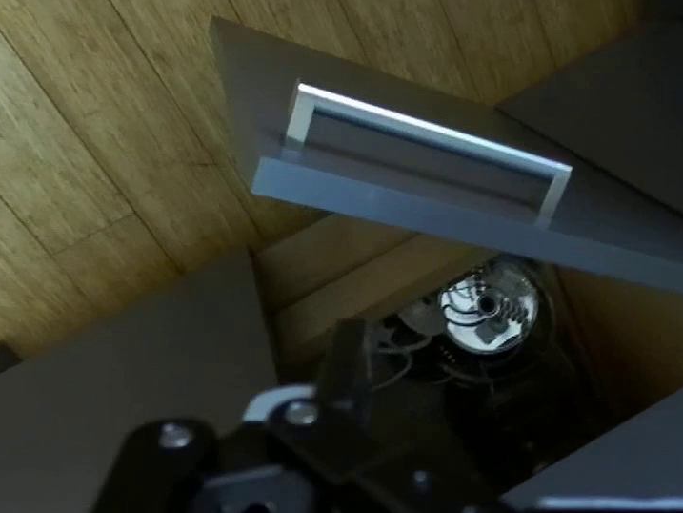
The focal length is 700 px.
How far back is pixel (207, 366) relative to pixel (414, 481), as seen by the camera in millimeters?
698 millimetres
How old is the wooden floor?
The photo can't show how old the floor is.
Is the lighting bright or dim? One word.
Dim
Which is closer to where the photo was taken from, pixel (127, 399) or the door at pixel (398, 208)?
the door at pixel (398, 208)
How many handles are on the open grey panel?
Just one
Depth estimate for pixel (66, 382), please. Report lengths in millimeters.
916 millimetres
